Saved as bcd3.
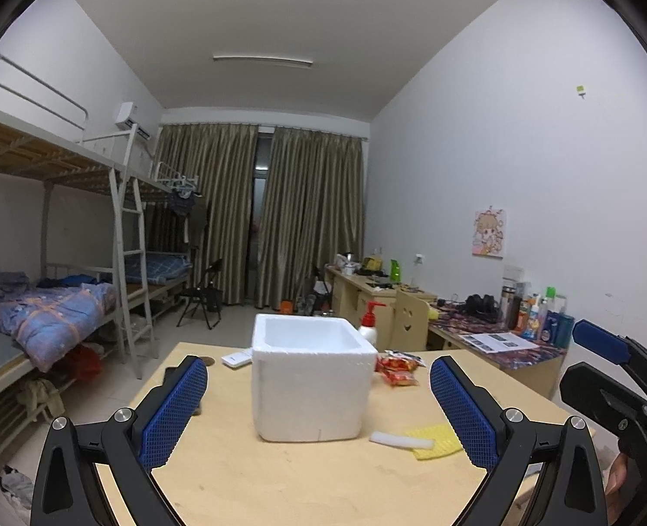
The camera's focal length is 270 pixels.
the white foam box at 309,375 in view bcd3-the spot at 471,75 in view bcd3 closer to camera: the white foam box at 309,375 in view bcd3
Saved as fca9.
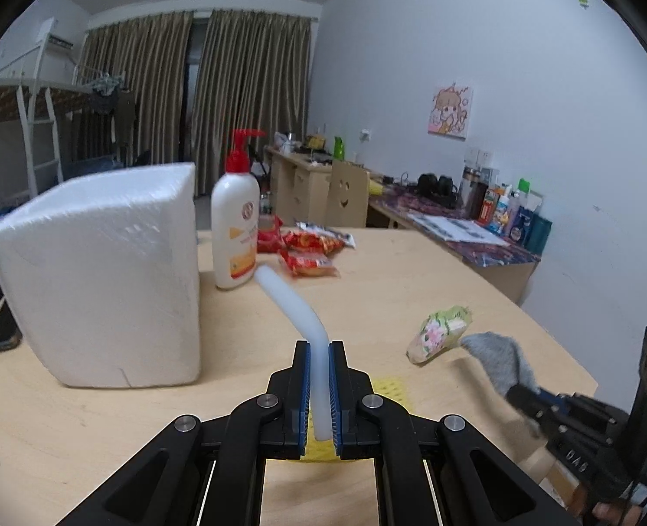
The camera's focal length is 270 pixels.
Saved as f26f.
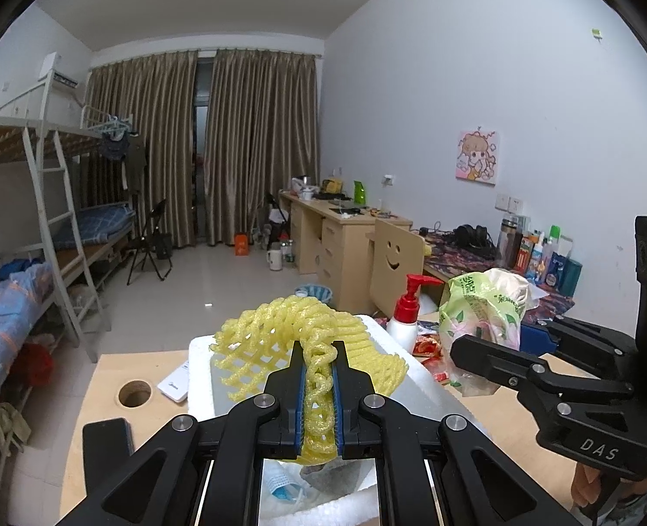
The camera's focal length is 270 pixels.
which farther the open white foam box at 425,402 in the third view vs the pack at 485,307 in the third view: the open white foam box
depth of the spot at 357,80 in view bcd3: 277 cm
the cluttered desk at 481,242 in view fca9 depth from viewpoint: 72 cm
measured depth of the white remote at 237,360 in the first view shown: 57 cm
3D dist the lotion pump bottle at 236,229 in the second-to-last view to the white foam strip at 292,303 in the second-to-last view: 20 cm
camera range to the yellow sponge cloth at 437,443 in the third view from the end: 33 cm
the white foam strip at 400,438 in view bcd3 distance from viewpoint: 35 cm
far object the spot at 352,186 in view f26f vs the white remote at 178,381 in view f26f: the spot at 352,186 in view f26f
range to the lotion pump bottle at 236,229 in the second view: 30 cm
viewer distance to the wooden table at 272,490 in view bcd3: 24 cm
